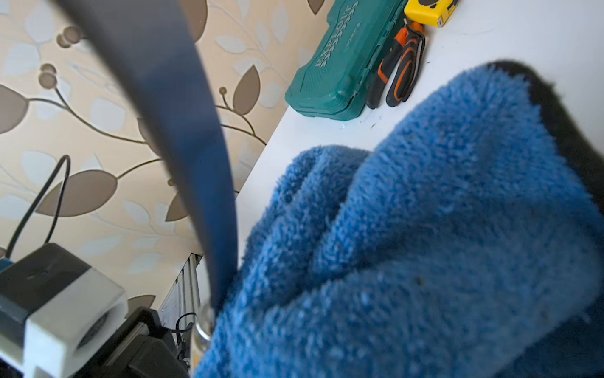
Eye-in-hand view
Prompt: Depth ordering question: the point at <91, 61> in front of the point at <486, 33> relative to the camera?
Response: no

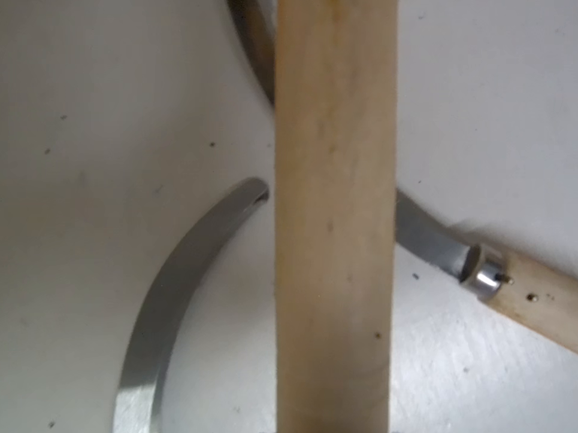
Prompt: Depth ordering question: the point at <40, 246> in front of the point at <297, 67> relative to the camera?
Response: no

